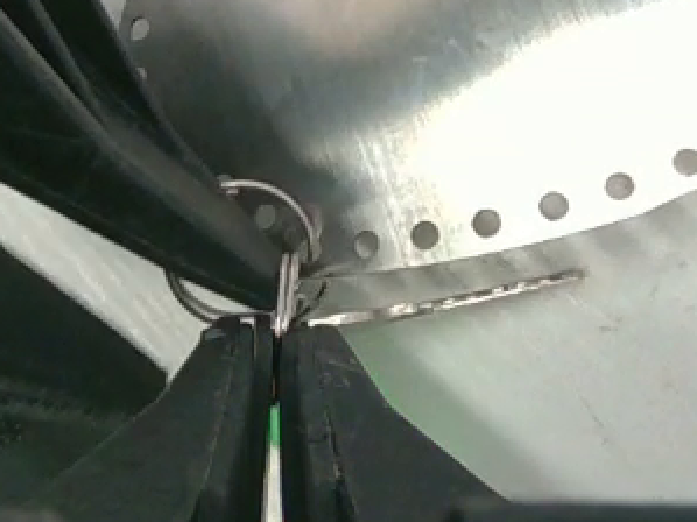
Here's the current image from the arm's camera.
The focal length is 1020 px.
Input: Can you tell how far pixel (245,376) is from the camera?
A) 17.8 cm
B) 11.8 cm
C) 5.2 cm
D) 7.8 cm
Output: B
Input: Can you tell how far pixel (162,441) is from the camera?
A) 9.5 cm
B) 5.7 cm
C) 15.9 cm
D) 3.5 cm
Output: A
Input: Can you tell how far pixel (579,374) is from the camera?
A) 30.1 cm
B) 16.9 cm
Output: B
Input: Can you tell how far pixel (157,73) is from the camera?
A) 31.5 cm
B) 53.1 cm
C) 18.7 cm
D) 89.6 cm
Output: C
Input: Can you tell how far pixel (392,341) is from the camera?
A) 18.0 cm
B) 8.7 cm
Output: A
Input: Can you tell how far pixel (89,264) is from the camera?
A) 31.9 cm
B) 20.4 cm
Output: B
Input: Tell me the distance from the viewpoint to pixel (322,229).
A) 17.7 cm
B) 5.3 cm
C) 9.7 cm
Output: A
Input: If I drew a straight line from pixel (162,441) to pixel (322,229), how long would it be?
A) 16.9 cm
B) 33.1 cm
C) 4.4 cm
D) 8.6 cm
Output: D
